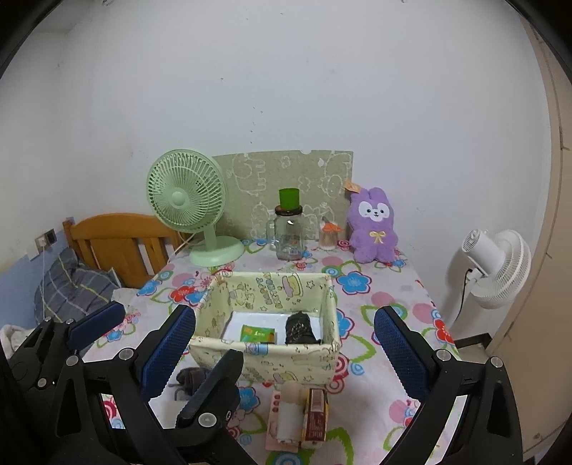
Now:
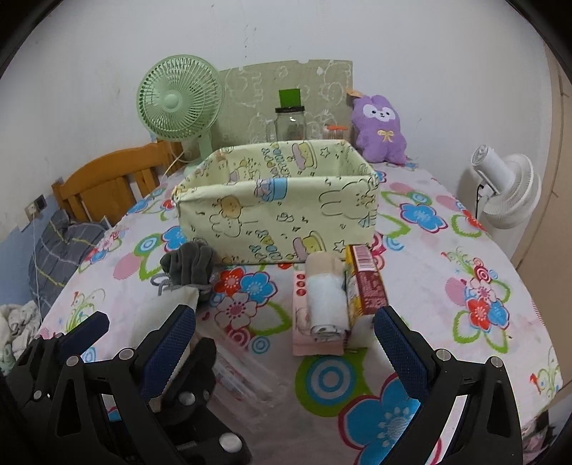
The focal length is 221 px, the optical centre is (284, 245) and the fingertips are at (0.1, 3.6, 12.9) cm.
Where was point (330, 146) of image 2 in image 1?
[315, 279]
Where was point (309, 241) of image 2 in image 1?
[285, 375]
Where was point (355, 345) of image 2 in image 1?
[305, 448]
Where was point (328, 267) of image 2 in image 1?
[295, 396]
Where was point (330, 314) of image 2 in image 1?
[289, 432]
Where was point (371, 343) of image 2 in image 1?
[316, 448]
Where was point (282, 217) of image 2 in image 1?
[265, 363]
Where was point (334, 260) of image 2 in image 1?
[301, 391]
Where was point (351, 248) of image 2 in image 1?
[310, 392]
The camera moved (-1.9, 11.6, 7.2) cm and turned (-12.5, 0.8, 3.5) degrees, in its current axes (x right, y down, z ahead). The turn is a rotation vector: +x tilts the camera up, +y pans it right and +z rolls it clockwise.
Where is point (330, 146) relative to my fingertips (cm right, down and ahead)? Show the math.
Same point in image 1: (315, 279)
Lens distortion: too large to triangulate
Estimated depth ≈ 28.8 cm
Right of the camera ≈ 6.5 cm
Down from the camera ≈ -14.1 cm
Offset = (right, down, depth) - fingertips = (6.5, -14.1, 28.8) - (0.1, 3.6, 12.9) = (6.4, -17.7, 15.9) cm
Between the fingers? no
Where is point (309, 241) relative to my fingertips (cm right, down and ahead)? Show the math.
Same point in image 1: (285, 375)
Lens distortion: too large to triangulate
Estimated depth ≈ 21.4 cm
Right of the camera = (x - centre x) * depth / focal length = (309 - 284) * 21.4 / 221 = 2.4 cm
Down from the camera = (y - centre y) * depth / focal length = (241 - 245) * 21.4 / 221 = -0.4 cm
Offset = (right, down, depth) - fingertips = (2.4, -0.4, 21.4) - (0.1, 3.6, 12.9) = (2.3, -4.0, 8.5) cm
Between the fingers? no
